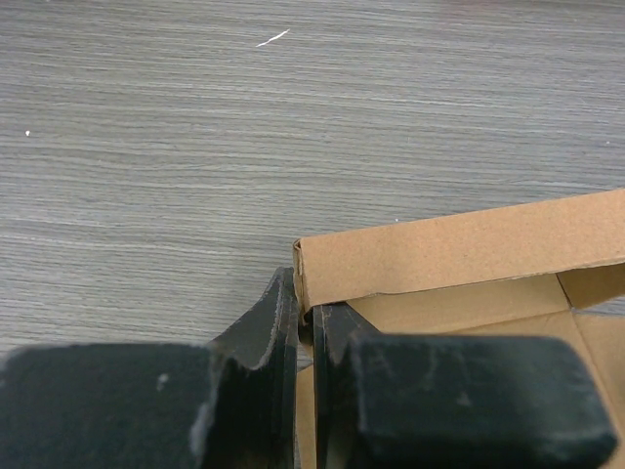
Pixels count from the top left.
I'd like the distance from the camera to point (79,386). Answer in m.
Answer:
about 0.032 metres
Compute the depth of point (540,299) in camera coordinates. Answer in m.
Answer:
about 0.183 metres
What depth does the camera see point (383,268) at? Answer in m.
Answer:
about 0.109 metres
What's the spatial distance between point (283,371) and point (383,268)? Answer in m.
Answer:
about 0.050 metres
Point (400,369) from point (79,386), distance? Answer in m.
Answer:
about 0.027 metres
Does point (400,369) sit beyond the 0.02 metres mark from the camera?
Answer:
yes
please estimate depth for point (283,371)
Answer in m.
Answer:
about 0.068 metres
How far away from the viewer does point (79,324) sit? Answer in m.
Answer:
about 0.184 metres
